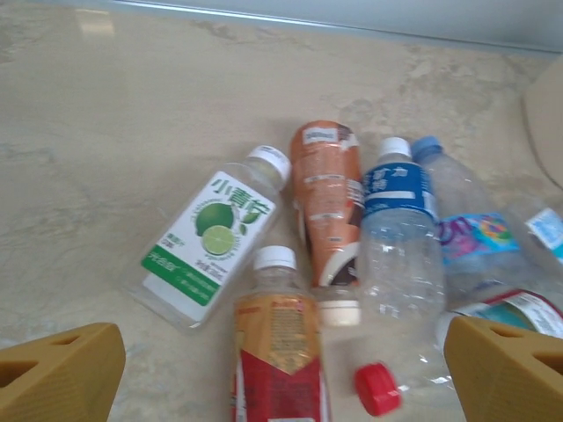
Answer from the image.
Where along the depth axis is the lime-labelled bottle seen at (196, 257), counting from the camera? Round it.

Around 23 cm

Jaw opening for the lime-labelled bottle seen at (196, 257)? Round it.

Around 6 cm

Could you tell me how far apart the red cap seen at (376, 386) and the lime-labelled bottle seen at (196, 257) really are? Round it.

Around 15 cm

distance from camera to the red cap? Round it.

Around 23 cm

